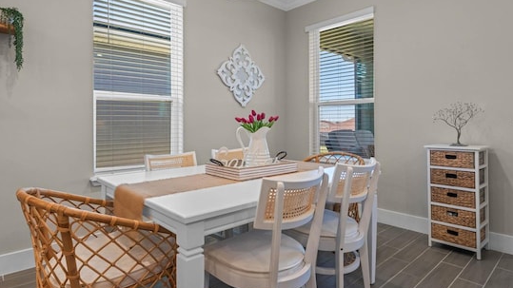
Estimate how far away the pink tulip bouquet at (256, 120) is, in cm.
209.0
